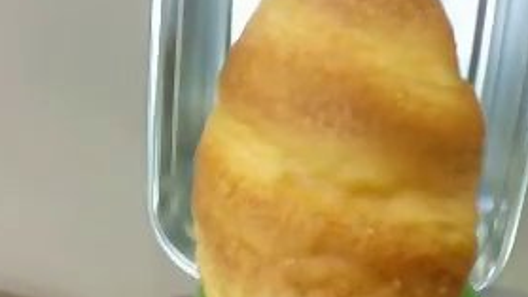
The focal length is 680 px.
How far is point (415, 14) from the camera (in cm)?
11.1
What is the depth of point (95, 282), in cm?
31.1
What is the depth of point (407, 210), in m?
0.10
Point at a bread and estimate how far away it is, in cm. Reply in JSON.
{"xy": [343, 135], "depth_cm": 10.4}
